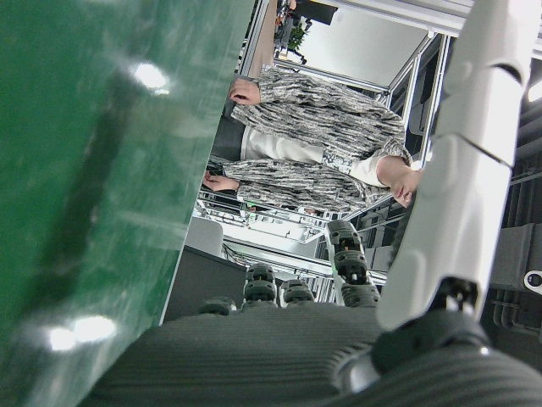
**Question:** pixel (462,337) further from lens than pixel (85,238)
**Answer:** No.

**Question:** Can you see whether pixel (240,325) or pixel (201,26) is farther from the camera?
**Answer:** Pixel (201,26).

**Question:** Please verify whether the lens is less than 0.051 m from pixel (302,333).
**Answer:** No.

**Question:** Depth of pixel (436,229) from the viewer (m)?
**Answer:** 0.082 m.

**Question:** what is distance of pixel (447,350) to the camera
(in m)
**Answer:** 0.075 m.

